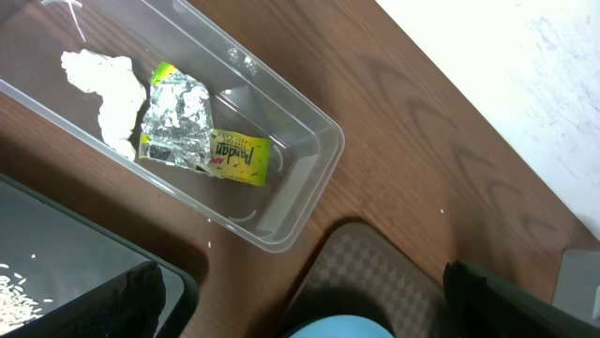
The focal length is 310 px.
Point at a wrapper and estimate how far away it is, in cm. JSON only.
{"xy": [179, 127], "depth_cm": 29.8}
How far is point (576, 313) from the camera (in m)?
0.51
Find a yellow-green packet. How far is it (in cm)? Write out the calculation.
Location: (235, 155)
Edges: (210, 152), (267, 163)
Apparent size = √((267 − 210)² + (163 − 152)²) = 58 px
Physical size ≈ 6.3 cm
Distance = focal length × physical size / apparent size = 310 × 6.3 / 58 = 33.7 cm
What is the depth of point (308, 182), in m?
0.29
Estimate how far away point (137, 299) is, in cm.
8.2
